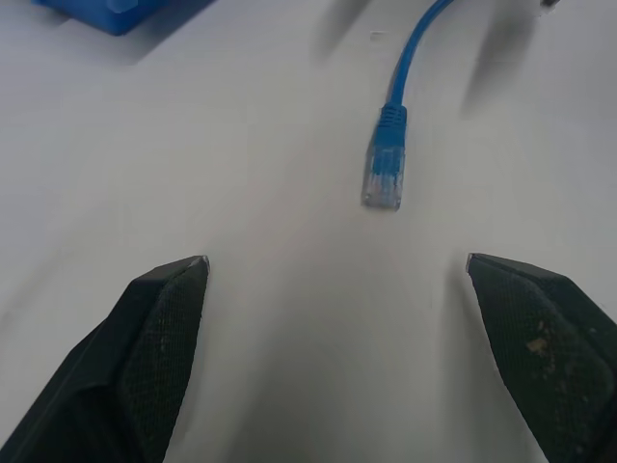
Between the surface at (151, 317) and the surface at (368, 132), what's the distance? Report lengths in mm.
Around 109 millimetres
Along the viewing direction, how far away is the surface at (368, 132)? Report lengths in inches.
Around 5.8 inches
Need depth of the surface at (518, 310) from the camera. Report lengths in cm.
Around 7.8 centimetres
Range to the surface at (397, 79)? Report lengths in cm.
Around 15.3 centimetres
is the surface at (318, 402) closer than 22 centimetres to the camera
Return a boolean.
True
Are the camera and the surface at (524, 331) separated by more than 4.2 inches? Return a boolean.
False
